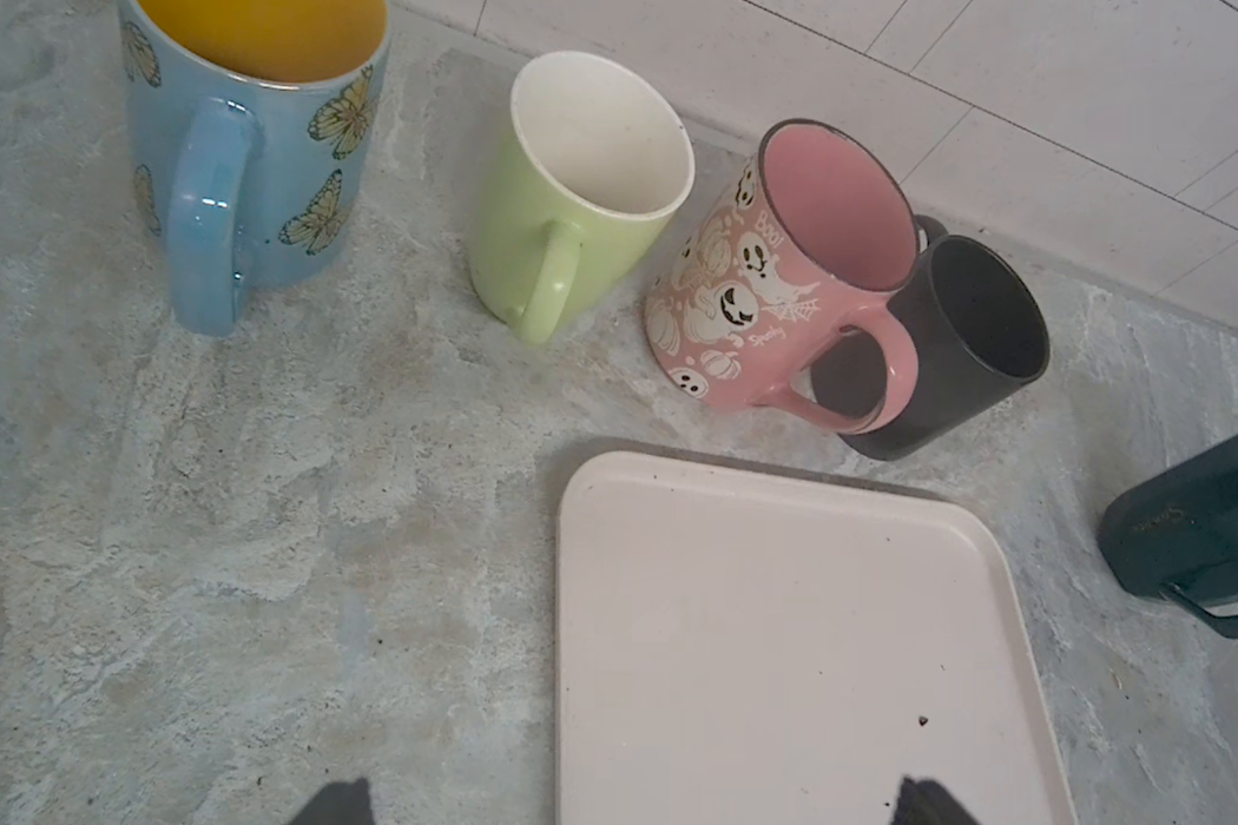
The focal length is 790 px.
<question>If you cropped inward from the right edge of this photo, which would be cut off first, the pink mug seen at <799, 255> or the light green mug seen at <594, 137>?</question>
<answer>the pink mug</answer>
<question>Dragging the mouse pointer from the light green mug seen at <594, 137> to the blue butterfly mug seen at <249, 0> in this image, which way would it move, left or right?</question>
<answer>left</answer>
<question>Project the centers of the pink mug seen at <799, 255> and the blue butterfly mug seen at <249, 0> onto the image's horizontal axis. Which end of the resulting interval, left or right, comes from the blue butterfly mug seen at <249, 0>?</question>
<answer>left</answer>
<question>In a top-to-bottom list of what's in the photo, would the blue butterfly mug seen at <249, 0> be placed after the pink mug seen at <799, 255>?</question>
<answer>no</answer>
